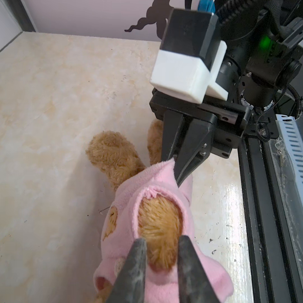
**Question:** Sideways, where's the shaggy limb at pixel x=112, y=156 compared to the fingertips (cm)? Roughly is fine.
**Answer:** Close to 6 cm left.

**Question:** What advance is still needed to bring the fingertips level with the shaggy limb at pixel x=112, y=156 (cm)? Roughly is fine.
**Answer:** 16 cm more.

